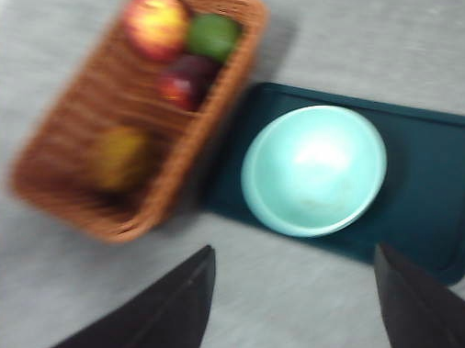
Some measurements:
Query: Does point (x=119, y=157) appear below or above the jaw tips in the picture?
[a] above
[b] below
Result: [a] above
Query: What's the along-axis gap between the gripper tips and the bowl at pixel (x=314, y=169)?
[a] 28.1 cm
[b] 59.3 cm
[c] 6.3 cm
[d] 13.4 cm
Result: [a] 28.1 cm
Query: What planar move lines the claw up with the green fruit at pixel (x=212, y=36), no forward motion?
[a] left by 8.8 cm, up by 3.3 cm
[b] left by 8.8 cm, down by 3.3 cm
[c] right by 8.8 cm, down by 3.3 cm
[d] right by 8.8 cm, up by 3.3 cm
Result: [a] left by 8.8 cm, up by 3.3 cm
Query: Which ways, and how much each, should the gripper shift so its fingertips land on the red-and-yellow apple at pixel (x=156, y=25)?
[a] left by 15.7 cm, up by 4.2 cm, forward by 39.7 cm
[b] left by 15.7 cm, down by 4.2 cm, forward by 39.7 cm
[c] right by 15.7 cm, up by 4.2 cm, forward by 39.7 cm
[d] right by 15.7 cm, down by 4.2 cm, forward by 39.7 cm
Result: [a] left by 15.7 cm, up by 4.2 cm, forward by 39.7 cm
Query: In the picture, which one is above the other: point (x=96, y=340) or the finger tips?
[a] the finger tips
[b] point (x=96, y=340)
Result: [a] the finger tips
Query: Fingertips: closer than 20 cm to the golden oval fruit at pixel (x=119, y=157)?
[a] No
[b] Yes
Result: [a] No
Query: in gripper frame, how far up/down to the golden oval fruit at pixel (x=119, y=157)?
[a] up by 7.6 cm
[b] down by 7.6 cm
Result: [b] down by 7.6 cm
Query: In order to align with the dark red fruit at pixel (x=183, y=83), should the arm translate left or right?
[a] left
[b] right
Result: [a] left
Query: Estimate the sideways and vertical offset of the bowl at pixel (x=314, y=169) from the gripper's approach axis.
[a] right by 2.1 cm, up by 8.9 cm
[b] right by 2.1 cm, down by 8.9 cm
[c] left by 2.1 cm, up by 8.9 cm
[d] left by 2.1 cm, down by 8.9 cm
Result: [b] right by 2.1 cm, down by 8.9 cm
